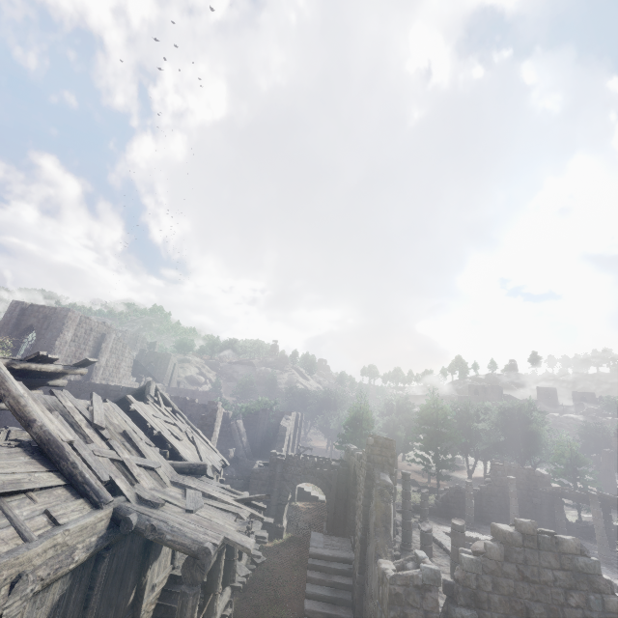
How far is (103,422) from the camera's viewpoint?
372 inches

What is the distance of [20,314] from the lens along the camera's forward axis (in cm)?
2775

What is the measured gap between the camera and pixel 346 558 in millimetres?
15828

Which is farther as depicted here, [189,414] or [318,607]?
[189,414]

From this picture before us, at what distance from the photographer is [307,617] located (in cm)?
1271

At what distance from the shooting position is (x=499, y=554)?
349 inches

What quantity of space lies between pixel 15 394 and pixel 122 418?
3863mm

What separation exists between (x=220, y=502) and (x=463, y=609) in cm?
739

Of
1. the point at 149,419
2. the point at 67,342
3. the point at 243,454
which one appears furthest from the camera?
the point at 243,454

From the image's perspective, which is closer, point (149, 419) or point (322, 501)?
point (149, 419)

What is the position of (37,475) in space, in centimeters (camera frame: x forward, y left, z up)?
(643, 566, -347)

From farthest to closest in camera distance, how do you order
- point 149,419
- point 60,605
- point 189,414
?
point 189,414
point 149,419
point 60,605

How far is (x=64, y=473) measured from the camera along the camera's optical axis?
7.07m

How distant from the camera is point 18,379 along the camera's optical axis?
10.5 meters

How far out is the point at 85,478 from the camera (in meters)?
7.09

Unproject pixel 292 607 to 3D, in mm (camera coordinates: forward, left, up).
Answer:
(13766, 753, -13314)

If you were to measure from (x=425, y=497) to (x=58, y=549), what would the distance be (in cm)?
2534

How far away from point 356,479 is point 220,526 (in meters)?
12.0

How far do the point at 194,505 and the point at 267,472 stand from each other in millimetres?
14772

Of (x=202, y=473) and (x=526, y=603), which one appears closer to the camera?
(x=526, y=603)

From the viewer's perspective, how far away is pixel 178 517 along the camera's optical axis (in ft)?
25.3

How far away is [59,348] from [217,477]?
20.9 meters

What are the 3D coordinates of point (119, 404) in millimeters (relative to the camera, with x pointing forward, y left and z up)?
(16422, 10084, -5055)
